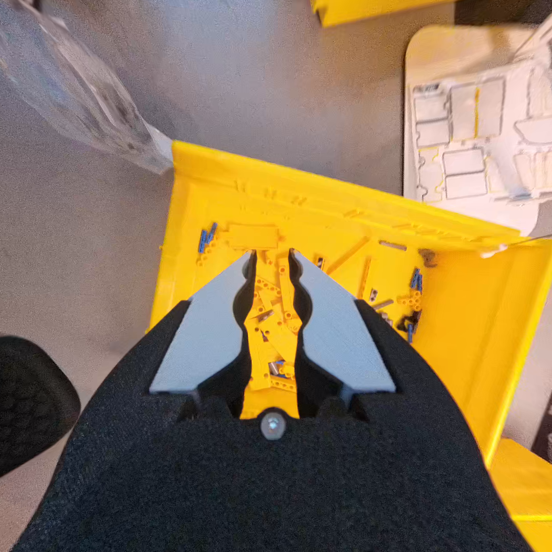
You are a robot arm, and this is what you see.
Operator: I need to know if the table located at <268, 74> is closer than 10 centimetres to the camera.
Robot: No.
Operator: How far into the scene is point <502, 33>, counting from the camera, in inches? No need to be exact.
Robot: 10 inches.
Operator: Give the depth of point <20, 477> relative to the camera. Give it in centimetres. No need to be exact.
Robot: 25 centimetres.
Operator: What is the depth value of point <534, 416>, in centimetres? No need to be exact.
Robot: 31 centimetres.
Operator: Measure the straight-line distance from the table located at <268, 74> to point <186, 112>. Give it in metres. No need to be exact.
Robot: 0.09 metres.
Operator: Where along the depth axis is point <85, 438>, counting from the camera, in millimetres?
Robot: 53 millimetres.
